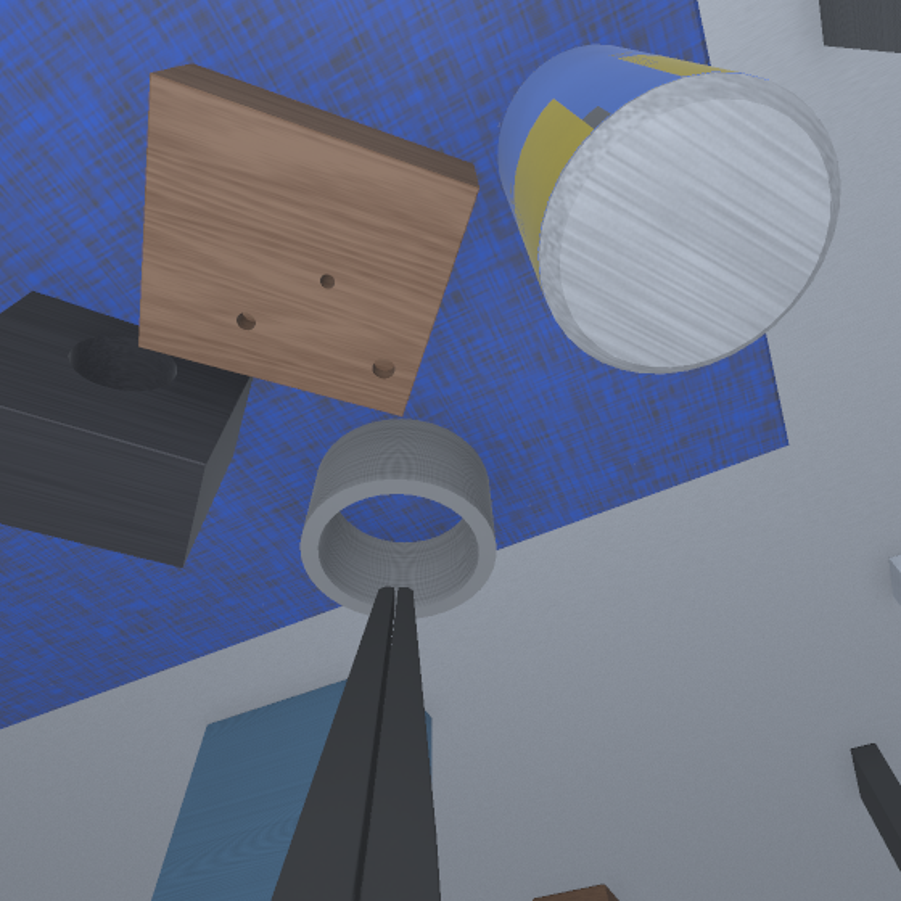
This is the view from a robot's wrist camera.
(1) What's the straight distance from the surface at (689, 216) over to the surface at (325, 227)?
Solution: 0.13 meters
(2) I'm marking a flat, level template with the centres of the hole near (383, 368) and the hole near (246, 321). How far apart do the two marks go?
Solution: 0.05 meters
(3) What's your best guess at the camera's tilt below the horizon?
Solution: 54 deg
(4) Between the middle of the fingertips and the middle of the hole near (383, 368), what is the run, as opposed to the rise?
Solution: 0.01 meters
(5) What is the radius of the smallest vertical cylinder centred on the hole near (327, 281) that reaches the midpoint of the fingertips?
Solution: 0.05 meters
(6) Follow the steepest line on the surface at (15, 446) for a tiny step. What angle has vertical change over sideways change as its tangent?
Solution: 0 deg
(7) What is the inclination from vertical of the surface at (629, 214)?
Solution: 90 deg
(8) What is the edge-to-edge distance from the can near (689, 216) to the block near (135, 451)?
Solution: 0.13 meters
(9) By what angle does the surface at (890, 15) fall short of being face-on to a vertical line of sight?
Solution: 90 deg
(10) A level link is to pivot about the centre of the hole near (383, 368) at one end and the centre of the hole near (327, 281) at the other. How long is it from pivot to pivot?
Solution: 0.04 meters
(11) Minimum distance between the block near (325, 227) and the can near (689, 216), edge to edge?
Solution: 0.01 meters
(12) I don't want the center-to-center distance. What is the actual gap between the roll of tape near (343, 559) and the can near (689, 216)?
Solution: 0.10 meters
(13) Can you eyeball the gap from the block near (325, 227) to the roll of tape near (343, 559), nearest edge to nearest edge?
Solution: 0.03 meters
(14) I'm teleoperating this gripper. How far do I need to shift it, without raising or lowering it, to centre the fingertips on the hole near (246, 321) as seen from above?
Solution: 0.06 meters
